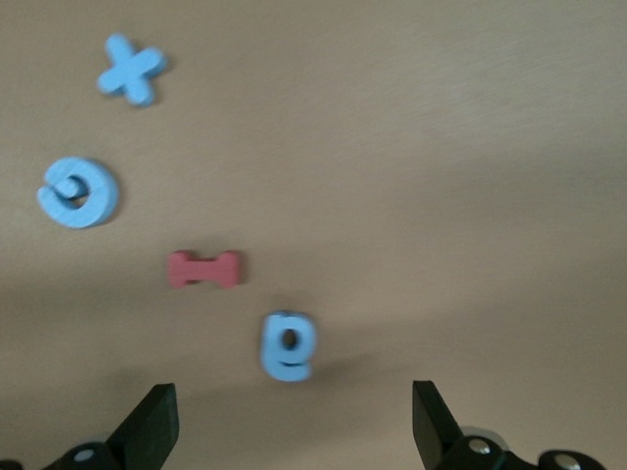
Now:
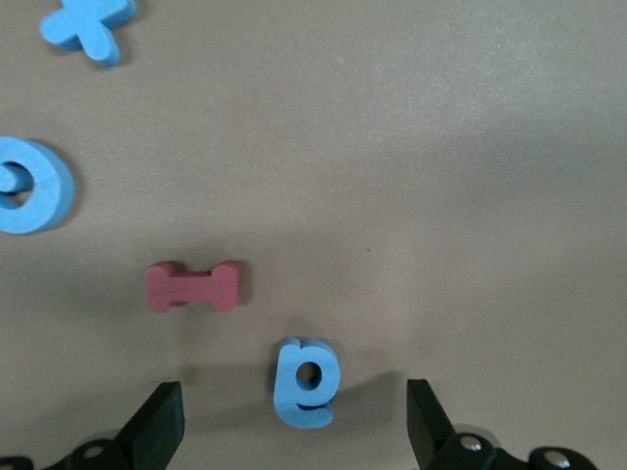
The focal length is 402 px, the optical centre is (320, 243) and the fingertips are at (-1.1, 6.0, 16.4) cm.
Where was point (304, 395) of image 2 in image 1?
[286, 355]
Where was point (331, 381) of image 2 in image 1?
[309, 344]
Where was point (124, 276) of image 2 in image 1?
[152, 260]
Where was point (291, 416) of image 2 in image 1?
[275, 371]
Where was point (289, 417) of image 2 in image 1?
[273, 372]
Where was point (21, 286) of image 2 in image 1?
[76, 267]
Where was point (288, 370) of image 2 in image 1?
[273, 334]
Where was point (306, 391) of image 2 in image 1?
[288, 352]
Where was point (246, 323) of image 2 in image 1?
[243, 298]
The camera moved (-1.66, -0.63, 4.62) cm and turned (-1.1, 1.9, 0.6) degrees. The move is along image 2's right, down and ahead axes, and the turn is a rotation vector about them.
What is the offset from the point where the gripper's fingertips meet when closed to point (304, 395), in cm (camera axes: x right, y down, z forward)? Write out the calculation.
Match in image 1: (286, 355)
Lens distortion: small
Without the rotation = (286, 355) rotated by (1.1, -1.9, -0.6) degrees = (274, 347)
Shift in y = 347 - 395 = -48 px
Pixels from centre = 347 - 243 = 104 px
Depth = (focal length · move down - pixels from centre · move ahead) / shift = (402 · (-0.63) - 104 · 4.62) / (-48) = (-253.26 - 480.48) / (-48) = -733.74 / (-48) = 15.3 cm
Right of the camera = (x - centre x) · depth / focal length = (304 - 320) · 15.3 / 402 = -0.6 cm
Down from the camera = (y - centre y) · depth / focal length = (395 - 243) · 15.3 / 402 = 5.8 cm
Offset = (right, down, depth) - fingertips = (-0.6, 5.8, 15.3) - (-1.1, 6.0, 16.4) = (0.5, -0.2, -1.1) cm
Would the fingertips close on that exact spot? yes
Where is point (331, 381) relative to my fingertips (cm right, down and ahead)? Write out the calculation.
Match in image 1: (309, 344)
Lens distortion: small
Without the rotation = (309, 344) rotated by (1.1, -1.9, -0.6) degrees = (297, 336)
Shift in y = 336 - 381 = -45 px
Pixels from centre = 336 - 243 = 93 px
Depth = (focal length · move down - pixels from centre · move ahead) / shift = (402 · (-0.63) - 93 · 4.62) / (-45) = (-253.26 - 429.66) / (-45) = -682.92 / (-45) = 15.2 cm
Right of the camera = (x - centre x) · depth / focal length = (331 - 320) · 15.2 / 402 = 0.4 cm
Down from the camera = (y - centre y) · depth / focal length = (381 - 243) · 15.2 / 402 = 5.2 cm
Offset = (right, down, depth) - fingertips = (0.4, 5.2, 15.2) - (-1.1, 6.0, 16.4) = (1.5, -0.8, -1.2) cm
Would the fingertips close on that exact spot? yes
